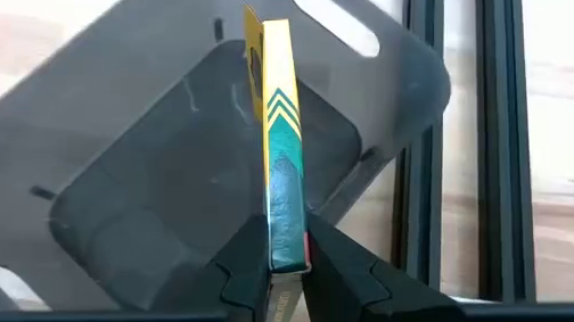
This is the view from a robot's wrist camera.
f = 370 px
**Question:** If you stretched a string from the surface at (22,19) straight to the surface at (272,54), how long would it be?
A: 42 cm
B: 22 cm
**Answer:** B

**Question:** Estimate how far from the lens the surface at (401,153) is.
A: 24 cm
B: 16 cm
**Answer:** A

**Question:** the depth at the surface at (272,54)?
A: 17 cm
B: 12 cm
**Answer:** B

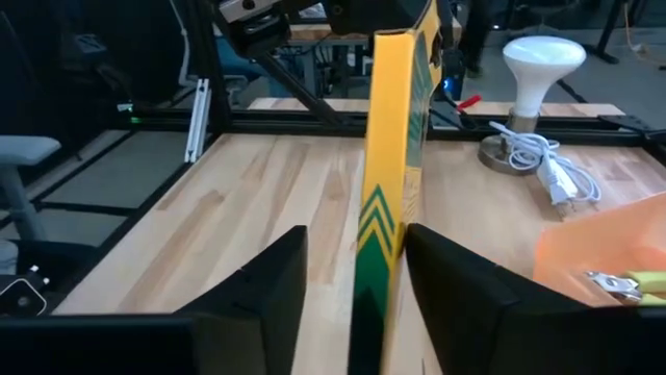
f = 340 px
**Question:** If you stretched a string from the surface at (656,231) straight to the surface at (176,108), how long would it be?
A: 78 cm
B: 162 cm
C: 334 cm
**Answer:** A

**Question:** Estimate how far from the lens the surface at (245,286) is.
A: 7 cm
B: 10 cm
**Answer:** A

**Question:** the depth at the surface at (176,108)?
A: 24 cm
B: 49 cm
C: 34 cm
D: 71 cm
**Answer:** D

